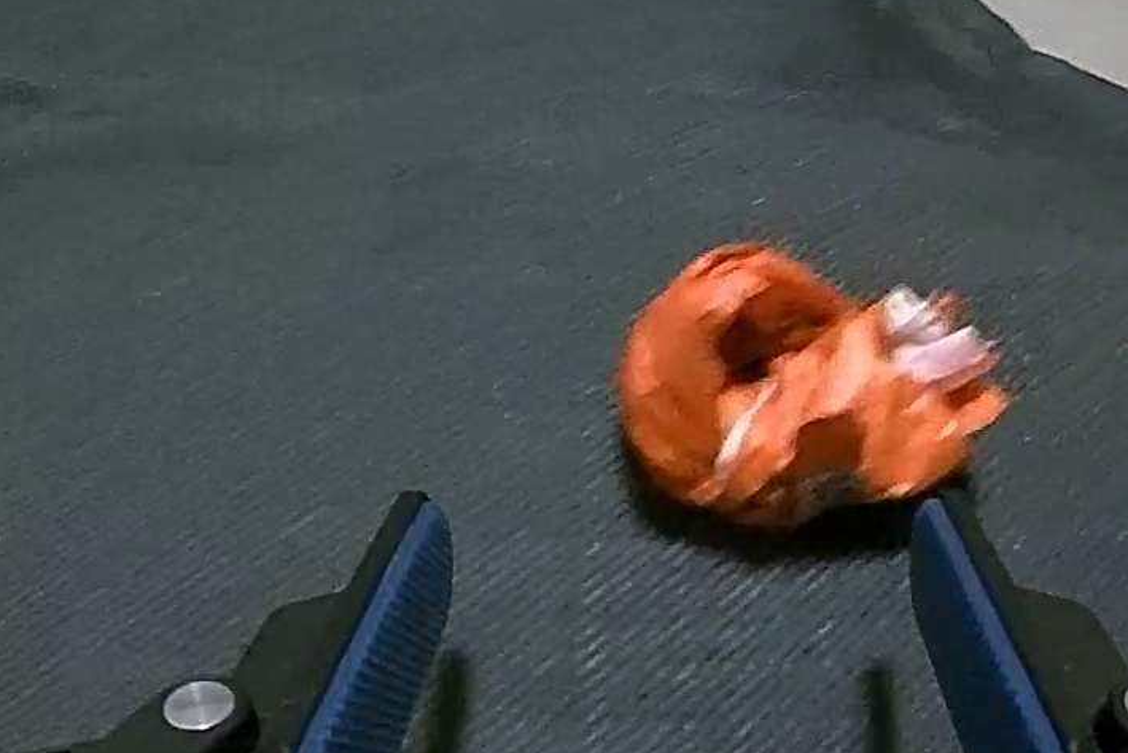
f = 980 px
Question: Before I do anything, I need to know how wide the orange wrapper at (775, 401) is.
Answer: Best guess: 3.8 centimeters.

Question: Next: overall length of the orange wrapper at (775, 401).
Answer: Somewhere around 5.7 centimeters.

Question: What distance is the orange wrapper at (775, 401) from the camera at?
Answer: That's 14.4 centimeters.

